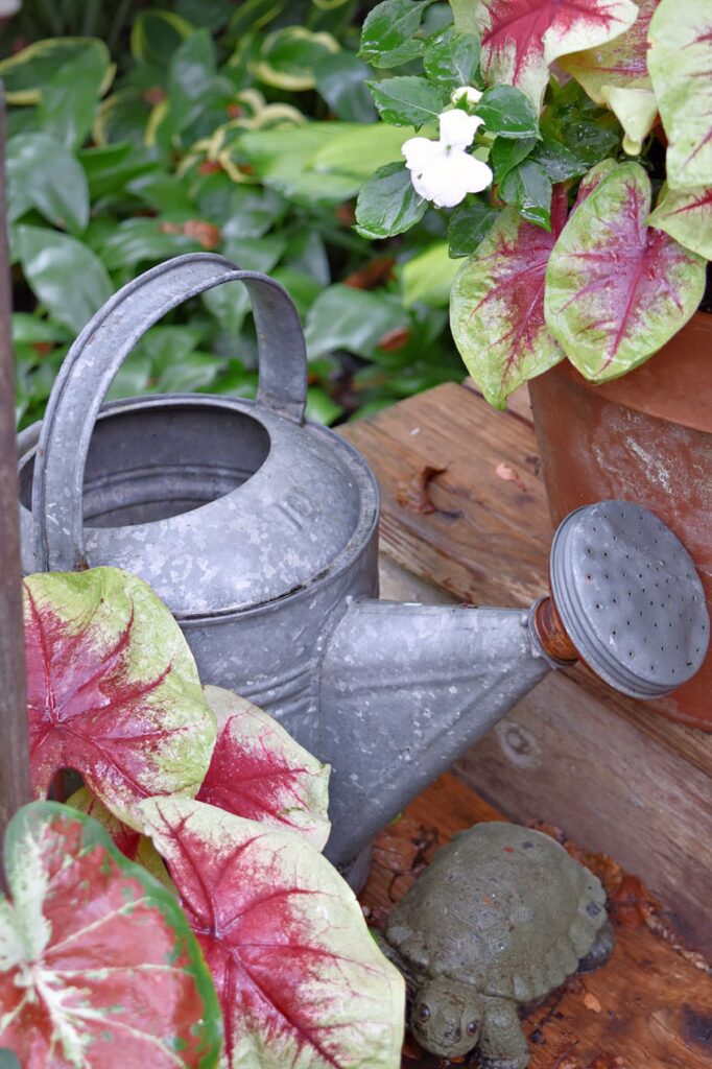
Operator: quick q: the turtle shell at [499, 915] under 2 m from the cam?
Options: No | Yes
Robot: Yes
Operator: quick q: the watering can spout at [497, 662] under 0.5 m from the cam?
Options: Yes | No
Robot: No
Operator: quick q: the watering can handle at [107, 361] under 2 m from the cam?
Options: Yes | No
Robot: Yes
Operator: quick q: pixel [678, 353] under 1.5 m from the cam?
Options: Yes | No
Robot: Yes
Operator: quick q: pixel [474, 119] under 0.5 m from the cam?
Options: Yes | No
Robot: No
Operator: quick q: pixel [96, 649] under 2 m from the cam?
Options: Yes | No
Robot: Yes
